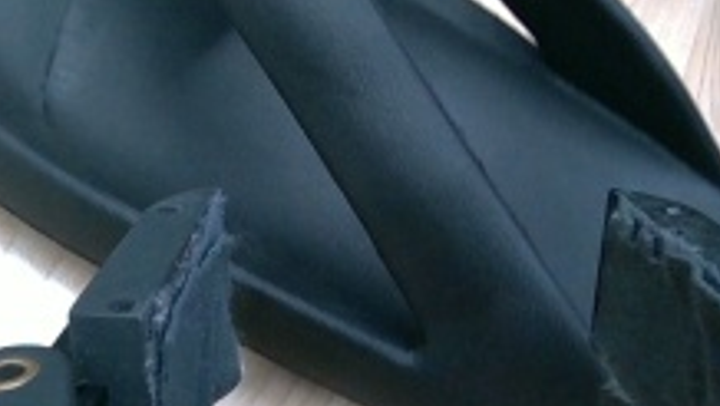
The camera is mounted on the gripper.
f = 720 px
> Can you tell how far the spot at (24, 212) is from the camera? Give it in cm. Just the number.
14.5
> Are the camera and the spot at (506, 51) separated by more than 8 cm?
Yes.
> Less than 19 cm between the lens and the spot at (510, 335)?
Yes.
